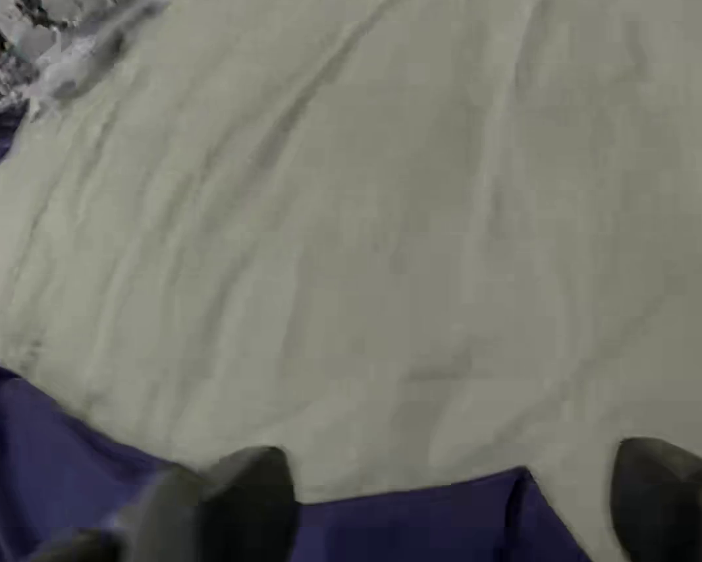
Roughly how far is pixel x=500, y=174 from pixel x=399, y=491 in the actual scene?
About 0.162 metres.
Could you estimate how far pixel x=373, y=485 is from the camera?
About 0.146 metres.
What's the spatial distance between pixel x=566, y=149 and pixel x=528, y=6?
About 0.177 metres.
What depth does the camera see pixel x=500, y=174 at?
About 0.182 metres.
